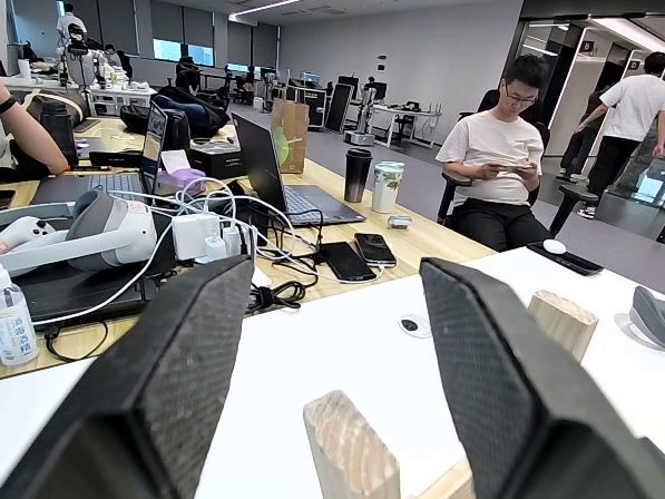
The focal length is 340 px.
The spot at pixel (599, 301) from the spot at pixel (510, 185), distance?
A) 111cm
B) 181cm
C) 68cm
A
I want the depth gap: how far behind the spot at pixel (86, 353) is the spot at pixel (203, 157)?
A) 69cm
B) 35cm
A
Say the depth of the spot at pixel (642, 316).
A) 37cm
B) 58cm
B
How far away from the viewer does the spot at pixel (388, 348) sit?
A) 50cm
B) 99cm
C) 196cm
A
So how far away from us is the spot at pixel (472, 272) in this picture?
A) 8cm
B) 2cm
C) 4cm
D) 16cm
A
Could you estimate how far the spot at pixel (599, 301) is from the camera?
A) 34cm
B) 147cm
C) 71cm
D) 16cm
C
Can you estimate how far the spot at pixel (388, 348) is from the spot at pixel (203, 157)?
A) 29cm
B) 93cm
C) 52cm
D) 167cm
B
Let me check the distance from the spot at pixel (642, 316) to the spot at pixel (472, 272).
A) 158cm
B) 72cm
B
